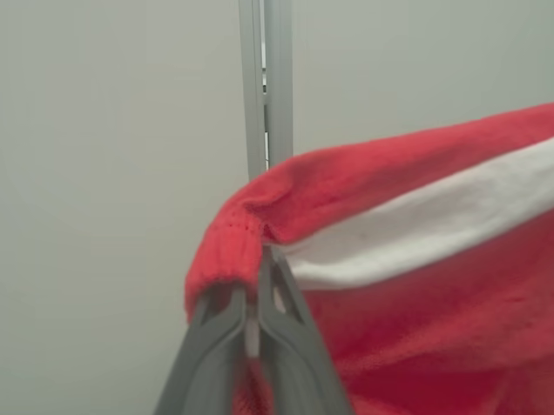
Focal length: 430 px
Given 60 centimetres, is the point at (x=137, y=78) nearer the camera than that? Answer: yes
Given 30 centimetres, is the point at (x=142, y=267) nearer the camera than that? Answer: no
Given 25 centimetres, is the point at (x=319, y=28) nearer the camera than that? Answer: no
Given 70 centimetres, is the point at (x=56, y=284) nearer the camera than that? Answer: yes
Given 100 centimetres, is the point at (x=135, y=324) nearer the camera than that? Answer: yes
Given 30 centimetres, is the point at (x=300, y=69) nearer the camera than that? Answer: no
